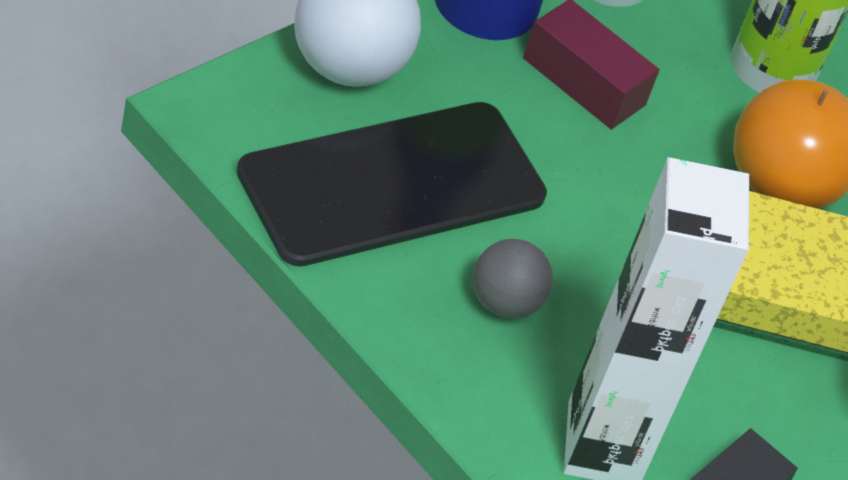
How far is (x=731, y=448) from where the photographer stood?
1224mm

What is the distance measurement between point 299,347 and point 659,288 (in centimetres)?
110.6

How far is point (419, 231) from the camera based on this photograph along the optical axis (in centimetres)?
128.6

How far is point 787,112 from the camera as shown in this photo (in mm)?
1315

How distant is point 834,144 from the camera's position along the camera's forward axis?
4.300 ft

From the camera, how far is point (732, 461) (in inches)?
47.97

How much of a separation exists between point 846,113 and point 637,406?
0.791 feet

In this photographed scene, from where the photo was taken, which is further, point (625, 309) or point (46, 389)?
point (46, 389)

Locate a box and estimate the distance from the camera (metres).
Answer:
(657,319), 1.121 metres

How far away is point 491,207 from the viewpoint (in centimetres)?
130.4

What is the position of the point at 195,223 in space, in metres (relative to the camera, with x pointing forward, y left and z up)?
(2.255, 0.203, 0.015)

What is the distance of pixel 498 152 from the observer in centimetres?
133.0

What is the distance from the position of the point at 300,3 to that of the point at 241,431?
851 mm

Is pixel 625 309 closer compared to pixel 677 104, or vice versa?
pixel 625 309

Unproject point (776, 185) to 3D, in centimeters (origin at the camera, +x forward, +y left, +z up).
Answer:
(132.1, -18.3, 2.8)

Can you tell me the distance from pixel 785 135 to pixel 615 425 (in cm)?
21.4

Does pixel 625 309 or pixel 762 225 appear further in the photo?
pixel 762 225

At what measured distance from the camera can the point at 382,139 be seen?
132.0 cm

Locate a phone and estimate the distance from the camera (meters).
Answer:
(389, 183), 1.301 meters
